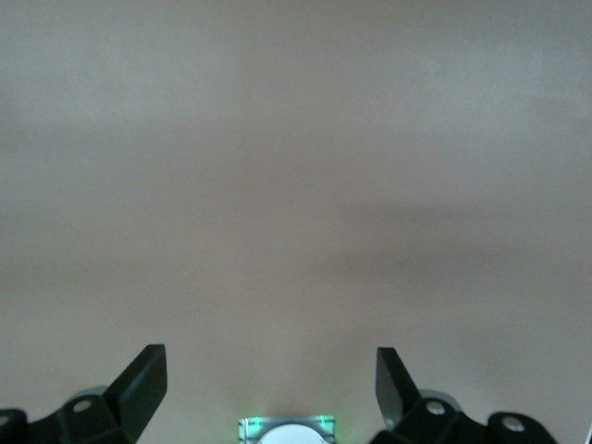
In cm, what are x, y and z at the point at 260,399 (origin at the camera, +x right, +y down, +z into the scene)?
(-7.5, 34.5, 70.0)

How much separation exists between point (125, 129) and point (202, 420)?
1.847 ft

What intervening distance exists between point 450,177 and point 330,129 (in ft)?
0.726

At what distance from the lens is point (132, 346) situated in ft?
2.147

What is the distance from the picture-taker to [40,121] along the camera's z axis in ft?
1.801

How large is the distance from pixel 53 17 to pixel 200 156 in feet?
0.926

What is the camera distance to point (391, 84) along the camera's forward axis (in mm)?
566

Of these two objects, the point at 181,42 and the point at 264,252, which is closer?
the point at 181,42

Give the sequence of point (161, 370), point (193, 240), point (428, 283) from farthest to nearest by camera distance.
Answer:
point (428, 283)
point (193, 240)
point (161, 370)

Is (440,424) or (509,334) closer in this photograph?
(440,424)

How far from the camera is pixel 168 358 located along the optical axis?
0.665 m

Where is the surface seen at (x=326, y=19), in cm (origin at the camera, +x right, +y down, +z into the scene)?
(4.2, -30.7, 53.7)

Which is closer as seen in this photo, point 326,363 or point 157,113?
point 157,113

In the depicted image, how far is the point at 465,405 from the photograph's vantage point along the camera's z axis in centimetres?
73.3

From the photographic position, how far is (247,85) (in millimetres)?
554

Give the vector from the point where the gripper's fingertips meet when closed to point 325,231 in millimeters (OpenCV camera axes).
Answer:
(57, -45, 456)

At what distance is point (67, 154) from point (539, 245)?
82.9 cm

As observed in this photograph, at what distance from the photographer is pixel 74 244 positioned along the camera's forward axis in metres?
0.600

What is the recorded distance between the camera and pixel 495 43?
55.9cm

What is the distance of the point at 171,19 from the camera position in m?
0.524

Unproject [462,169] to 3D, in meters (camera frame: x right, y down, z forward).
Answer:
(0.279, -0.092, 0.608)

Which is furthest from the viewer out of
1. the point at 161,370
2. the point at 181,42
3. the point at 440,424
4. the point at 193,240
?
the point at 193,240

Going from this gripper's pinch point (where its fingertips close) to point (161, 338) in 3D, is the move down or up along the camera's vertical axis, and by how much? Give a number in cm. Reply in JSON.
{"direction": "down", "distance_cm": 15.1}

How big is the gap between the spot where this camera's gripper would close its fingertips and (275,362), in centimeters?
55.7

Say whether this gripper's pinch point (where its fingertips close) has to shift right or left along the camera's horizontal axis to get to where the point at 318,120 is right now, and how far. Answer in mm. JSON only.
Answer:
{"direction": "right", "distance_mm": 43}

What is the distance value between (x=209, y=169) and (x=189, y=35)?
20.1 centimetres

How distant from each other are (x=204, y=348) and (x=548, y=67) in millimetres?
759
